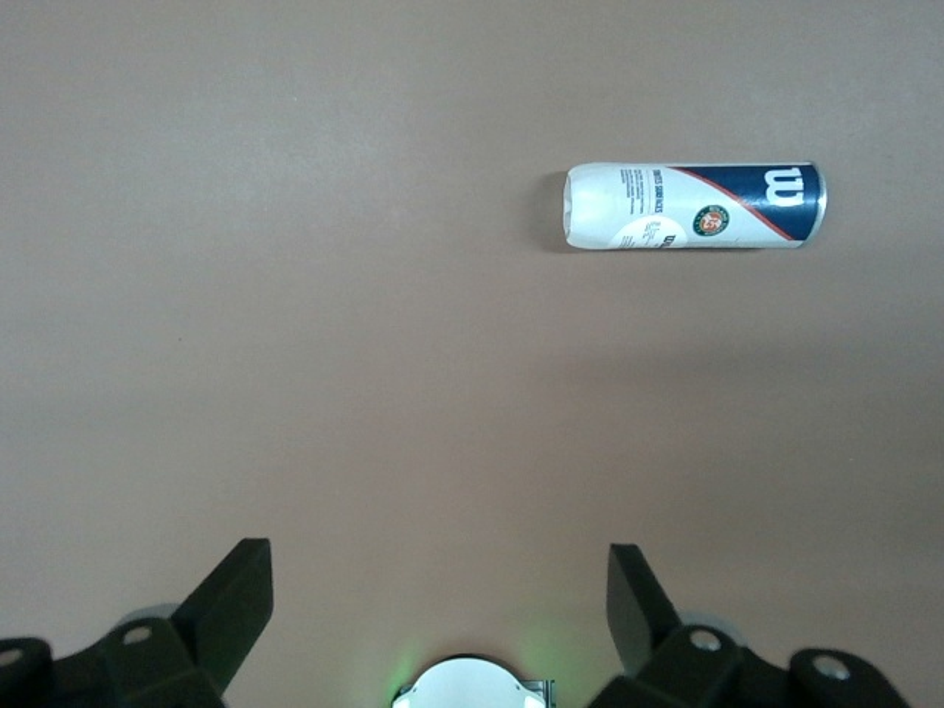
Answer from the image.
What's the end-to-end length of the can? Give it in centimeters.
21.7 centimeters
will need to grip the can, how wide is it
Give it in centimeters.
6.8 centimeters
